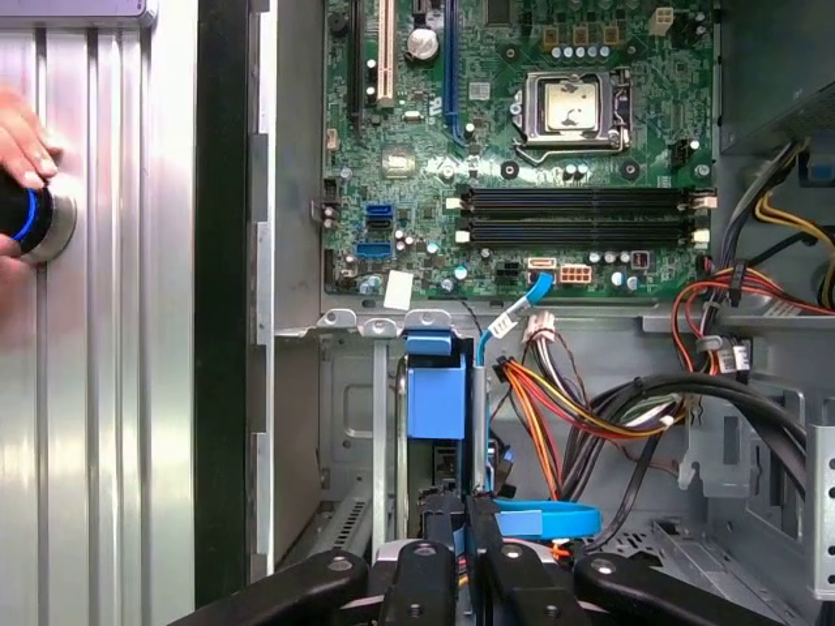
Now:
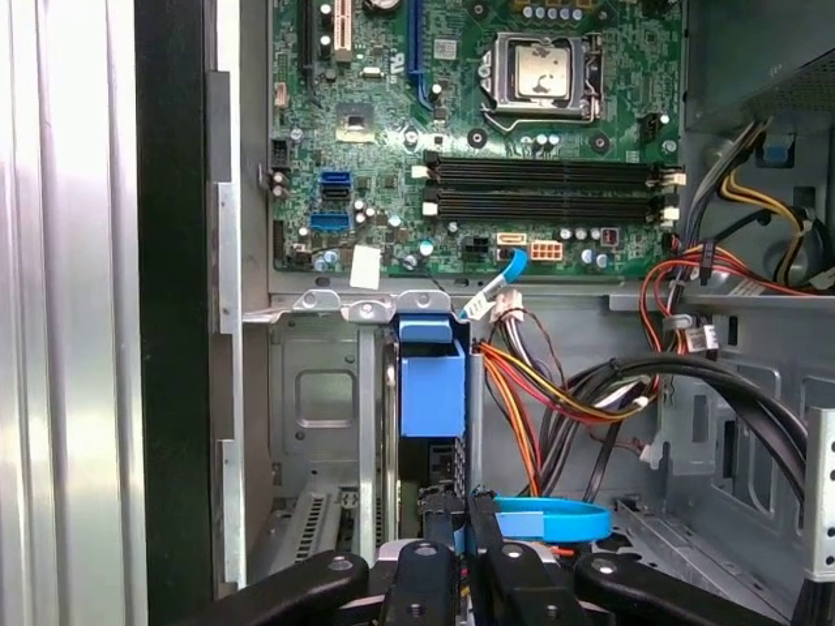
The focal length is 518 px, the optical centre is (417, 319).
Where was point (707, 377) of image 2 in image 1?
[729, 397]
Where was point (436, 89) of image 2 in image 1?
[469, 127]
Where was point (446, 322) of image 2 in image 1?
[448, 338]
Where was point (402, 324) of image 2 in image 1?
[408, 338]
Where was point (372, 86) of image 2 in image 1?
[413, 128]
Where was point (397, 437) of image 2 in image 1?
[405, 440]
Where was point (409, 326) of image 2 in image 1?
[413, 340]
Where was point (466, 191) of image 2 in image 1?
[498, 219]
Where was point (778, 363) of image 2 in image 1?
[804, 384]
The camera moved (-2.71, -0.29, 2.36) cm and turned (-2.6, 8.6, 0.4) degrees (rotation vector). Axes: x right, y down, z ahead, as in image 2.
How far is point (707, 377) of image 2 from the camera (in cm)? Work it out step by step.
In image 1: (729, 397)
Lens distortion: small
Corrected for the turn = (729, 397) rotated by (2.6, -8.6, -0.4) degrees = (630, 367)
Disparity in x = 630 - 707 = -77 px
Pixels from centre = 630 - 417 = 213 px
Depth = (focal length * move right - pixels from centre * move ahead) / disparity = (518 * (-2.71) - 213 * 2.36) / (-77) = (-1403.78 - 502.68) / (-77) = -1906.46 / (-77) = 24.8 cm
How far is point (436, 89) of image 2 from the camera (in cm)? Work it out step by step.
In image 1: (469, 127)
Lens distortion: small
Corrected for the turn = (469, 127) rotated by (2.6, -8.6, -0.4) degrees = (390, 100)
Disparity in x = 390 - 436 = -46 px
Pixels from centre = 390 - 417 = -27 px
Depth = (focal length * move right - pixels from centre * move ahead) / disparity = (518 * (-2.71) - (-27) * 2.36) / (-46) = (-1403.78 - (-63.72)) / (-46) = -1340.06 / (-46) = 29.1 cm
